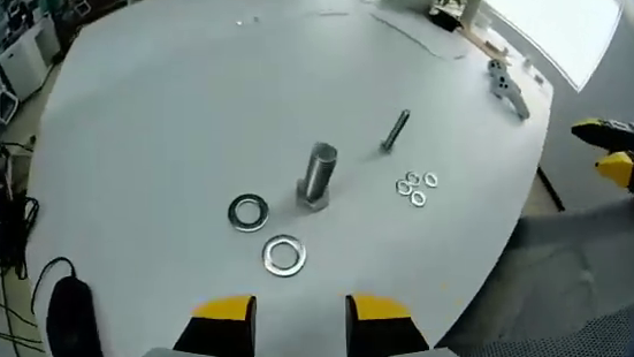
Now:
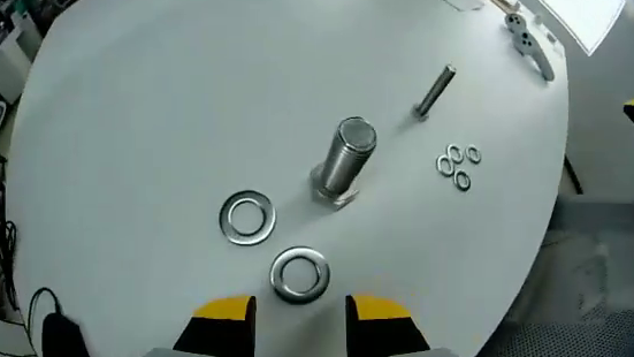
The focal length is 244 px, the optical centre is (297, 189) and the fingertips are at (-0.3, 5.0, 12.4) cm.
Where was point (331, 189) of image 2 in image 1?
[310, 195]
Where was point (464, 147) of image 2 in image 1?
[422, 174]
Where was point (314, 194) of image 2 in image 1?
[298, 200]
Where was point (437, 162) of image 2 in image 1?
[397, 185]
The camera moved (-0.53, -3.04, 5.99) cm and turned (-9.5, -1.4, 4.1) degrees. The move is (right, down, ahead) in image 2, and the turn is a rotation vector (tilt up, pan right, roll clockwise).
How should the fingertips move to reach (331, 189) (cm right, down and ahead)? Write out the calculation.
Match in image 1: (310, 195)
Lens distortion: small
Without the rotation = (310, 195) rotated by (9.5, 1.4, -4.1) degrees = (315, 153)
Parallax in y = 153 - 189 = -36 px
Pixels from centre = 153 - 189 = -36 px
Depth = (focal length · move down - pixels from centre · move ahead) / parallax = (244 · (-3.04) - (-36) · 5.99) / (-36) = (-741.76 - (-215.64)) / (-36) = -526.12 / (-36) = 14.6 cm
Right of the camera = (x - centre x) · depth / focal length = (331 - 297) · 14.6 / 244 = 2.0 cm
Down from the camera = (y - centre y) · depth / focal length = (189 - 189) · 14.6 / 244 = 0.0 cm
Offset = (right, down, depth) - fingertips = (2.0, 0.0, 14.6) - (-0.3, 5.0, 12.4) = (2.3, -5.0, 2.2) cm
Between the fingers? no
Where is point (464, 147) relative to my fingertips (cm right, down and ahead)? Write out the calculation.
Match in image 1: (422, 174)
Lens distortion: too large to triangulate
Depth by eye ≈ 18.4 cm
Right of the camera ≈ 15.4 cm
Down from the camera ≈ -3.8 cm
Offset = (right, down, depth) - fingertips = (15.4, -3.8, 18.4) - (-0.3, 5.0, 12.4) = (15.7, -8.8, 6.0) cm
Between the fingers? no
